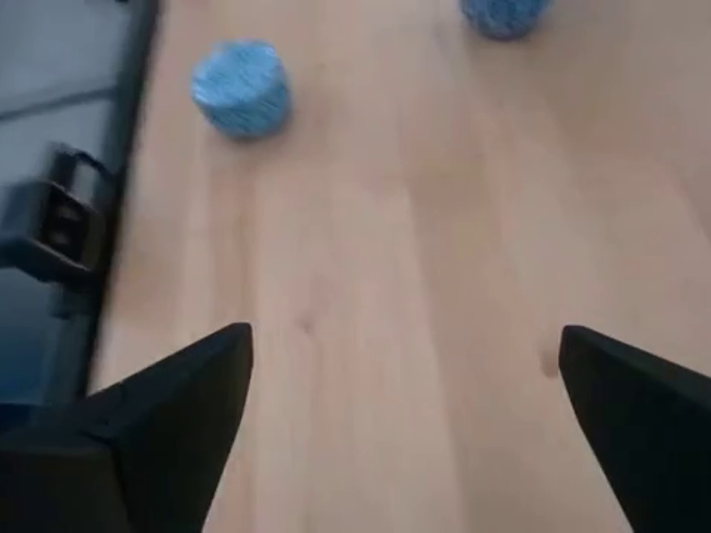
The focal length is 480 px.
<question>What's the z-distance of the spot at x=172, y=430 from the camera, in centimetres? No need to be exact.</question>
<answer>About 7 centimetres.</answer>
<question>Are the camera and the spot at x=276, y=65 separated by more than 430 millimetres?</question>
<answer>No.</answer>
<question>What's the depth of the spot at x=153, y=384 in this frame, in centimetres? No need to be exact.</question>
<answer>About 8 centimetres.</answer>
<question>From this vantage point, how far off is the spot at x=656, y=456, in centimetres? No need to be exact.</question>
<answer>About 8 centimetres.</answer>
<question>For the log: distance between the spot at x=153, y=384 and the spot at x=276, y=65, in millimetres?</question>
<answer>About 271 millimetres.</answer>
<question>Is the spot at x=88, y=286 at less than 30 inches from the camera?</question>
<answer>Yes.</answer>
